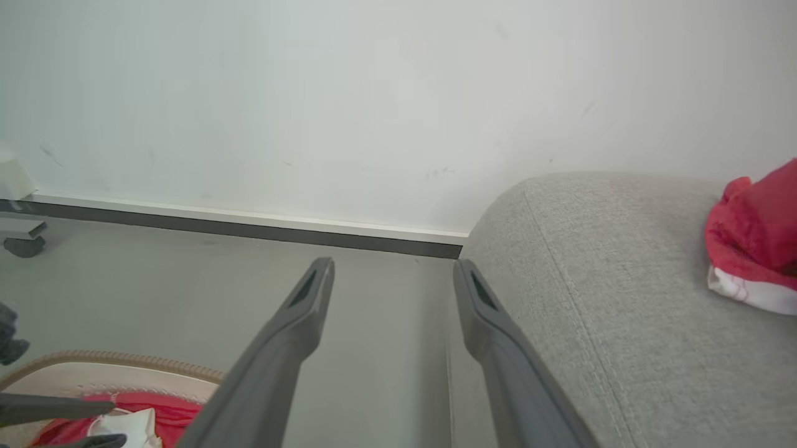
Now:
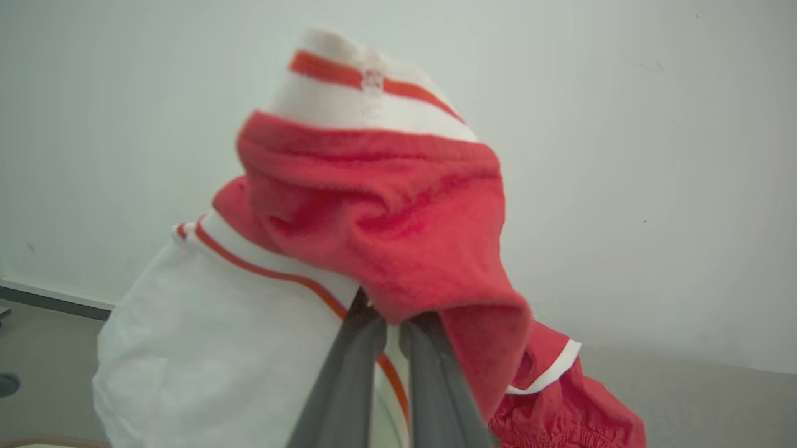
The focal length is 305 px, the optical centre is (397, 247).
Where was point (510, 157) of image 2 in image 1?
out of view
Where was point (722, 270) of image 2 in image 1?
out of view
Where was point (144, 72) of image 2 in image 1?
out of view
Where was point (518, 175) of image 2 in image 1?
out of view
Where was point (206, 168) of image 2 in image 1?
out of view
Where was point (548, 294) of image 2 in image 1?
[712, 134]
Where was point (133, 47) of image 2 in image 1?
out of view
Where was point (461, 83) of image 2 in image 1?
out of view
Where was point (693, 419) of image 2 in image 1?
out of view
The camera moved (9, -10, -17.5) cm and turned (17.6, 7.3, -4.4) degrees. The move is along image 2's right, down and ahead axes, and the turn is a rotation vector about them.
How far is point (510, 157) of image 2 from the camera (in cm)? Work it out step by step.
Match in image 1: out of view, so can't triangulate
Depth: about 61.6 cm
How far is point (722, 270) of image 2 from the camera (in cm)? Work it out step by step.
Match in image 1: out of view, so can't triangulate
Depth: about 68.0 cm
